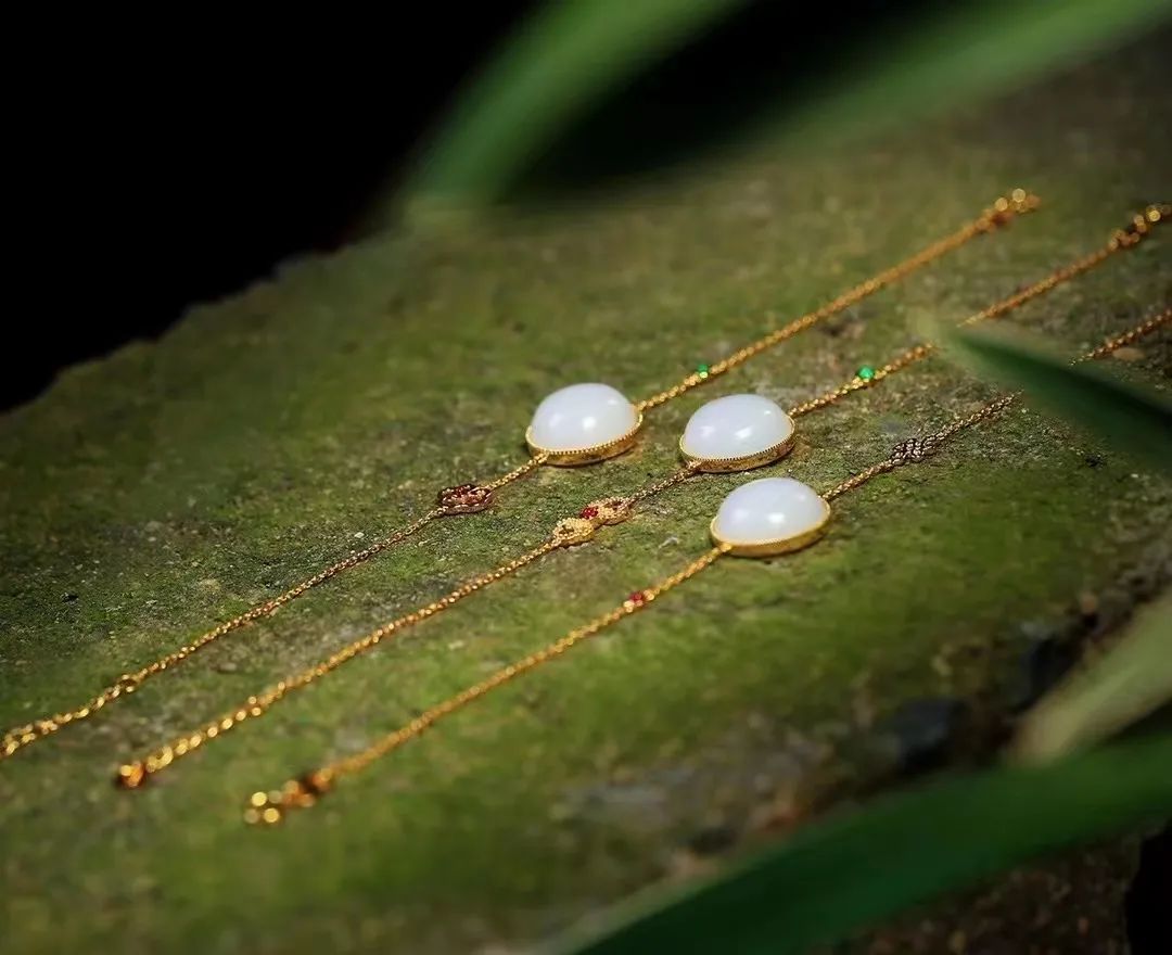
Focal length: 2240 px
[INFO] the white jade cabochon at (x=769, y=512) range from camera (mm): 272
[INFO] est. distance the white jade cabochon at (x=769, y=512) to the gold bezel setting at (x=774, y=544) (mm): 4
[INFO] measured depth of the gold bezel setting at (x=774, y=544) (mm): 271
